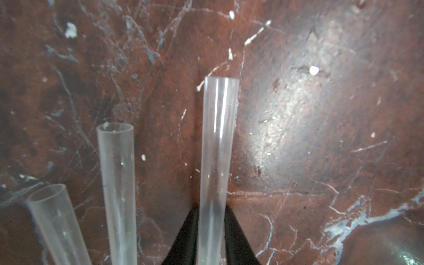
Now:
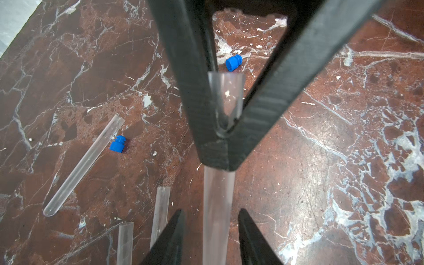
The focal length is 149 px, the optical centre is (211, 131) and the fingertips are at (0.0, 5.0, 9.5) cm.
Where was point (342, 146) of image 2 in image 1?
out of view
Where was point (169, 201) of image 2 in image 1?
[135, 154]
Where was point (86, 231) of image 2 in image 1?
out of view
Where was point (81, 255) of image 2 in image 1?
out of view
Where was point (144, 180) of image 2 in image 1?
[63, 104]
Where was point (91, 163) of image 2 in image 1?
out of view
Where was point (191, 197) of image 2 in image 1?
[184, 148]
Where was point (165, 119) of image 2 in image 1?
out of view
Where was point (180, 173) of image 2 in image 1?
[155, 96]
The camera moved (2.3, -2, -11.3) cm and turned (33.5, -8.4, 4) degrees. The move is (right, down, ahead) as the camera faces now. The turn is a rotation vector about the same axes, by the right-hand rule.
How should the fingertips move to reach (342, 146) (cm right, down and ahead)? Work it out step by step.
Match in image 1: out of view, so can't triangulate
Estimated depth ≈ 16.7 cm
Right of the camera = (x − centre x) × depth ÷ focal length = (342 − 211) × 16.7 ÷ 149 = 14.7 cm
Down from the camera = (y − centre y) × depth ÷ focal length = (146 − 131) × 16.7 ÷ 149 = 1.7 cm
Offset = (right, down, depth) − fingertips = (14.7, 1.7, 16.7) − (0.0, 5.0, 9.5) = (14.7, -3.3, 7.2) cm
Would the fingertips close on that exact spot? no
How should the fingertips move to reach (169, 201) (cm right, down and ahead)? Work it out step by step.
Match in image 1: (135, 154)
Lens distortion: small
Without the rotation = (135, 154) rotated by (-33.5, 8.4, -4) degrees = (147, 267)
Parallax in y = 267 − 201 = 66 px
Pixels from centre = 267 − 131 = 136 px
Depth = (focal length × move down − pixels from centre × move ahead) ÷ parallax = (149 × (-2) − 136 × (-11.3)) ÷ 66 = (-298 − (-1536.8)) ÷ 66 = 1238.8 ÷ 66 = 18.8 cm
Right of the camera ≈ -5.4 cm
Down from the camera ≈ 8.3 cm
Offset = (right, down, depth) − fingertips = (-5.4, 8.3, 18.8) − (0.0, 5.0, 9.5) = (-5.4, 3.3, 9.3) cm
Would the fingertips close on that exact spot? no
